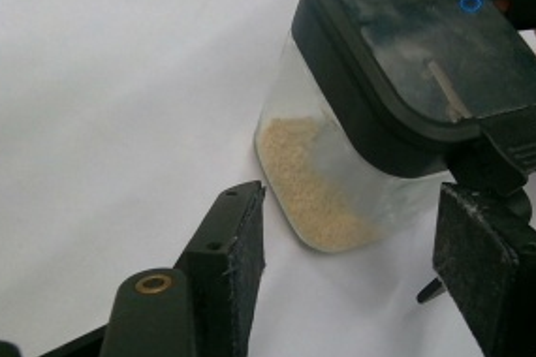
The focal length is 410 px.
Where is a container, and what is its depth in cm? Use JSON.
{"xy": [409, 62], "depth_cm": 11.6}
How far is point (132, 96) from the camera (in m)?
0.18
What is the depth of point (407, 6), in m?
0.13
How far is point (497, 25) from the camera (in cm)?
13.8
